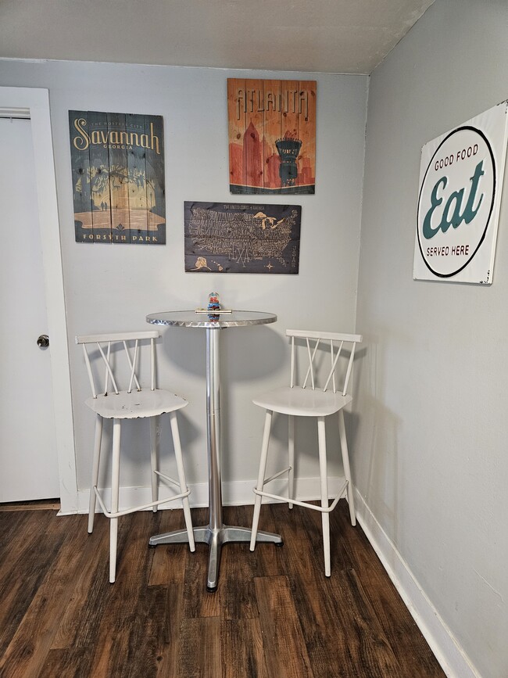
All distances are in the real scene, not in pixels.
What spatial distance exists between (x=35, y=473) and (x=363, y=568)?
5.99 feet

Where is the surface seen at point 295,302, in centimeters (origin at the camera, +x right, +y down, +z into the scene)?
(23, -20, 224)

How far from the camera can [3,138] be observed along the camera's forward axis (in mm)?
2035

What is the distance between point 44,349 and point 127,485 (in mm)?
874

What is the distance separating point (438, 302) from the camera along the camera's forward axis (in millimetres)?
1474

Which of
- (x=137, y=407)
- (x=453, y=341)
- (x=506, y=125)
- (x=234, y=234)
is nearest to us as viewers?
(x=506, y=125)

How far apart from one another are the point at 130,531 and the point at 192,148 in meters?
1.98

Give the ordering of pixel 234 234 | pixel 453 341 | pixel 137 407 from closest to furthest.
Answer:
pixel 453 341 < pixel 137 407 < pixel 234 234

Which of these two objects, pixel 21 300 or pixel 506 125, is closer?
pixel 506 125

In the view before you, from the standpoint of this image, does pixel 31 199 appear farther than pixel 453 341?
Yes

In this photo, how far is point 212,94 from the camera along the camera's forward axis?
80.0 inches

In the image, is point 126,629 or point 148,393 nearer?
point 126,629

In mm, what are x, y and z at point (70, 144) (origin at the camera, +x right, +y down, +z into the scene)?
(-897, -953, 1999)

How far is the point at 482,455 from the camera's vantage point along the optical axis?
122 centimetres

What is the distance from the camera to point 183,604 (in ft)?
5.37

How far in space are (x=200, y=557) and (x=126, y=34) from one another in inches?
91.8

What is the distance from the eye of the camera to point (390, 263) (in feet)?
6.10

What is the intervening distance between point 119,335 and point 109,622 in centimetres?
120

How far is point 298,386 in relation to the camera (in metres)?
2.20

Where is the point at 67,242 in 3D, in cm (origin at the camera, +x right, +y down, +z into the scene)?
(-95, -49, 207)

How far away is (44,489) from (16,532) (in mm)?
288

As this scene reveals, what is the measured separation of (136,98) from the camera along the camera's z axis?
200 centimetres

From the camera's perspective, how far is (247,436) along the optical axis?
2.33m
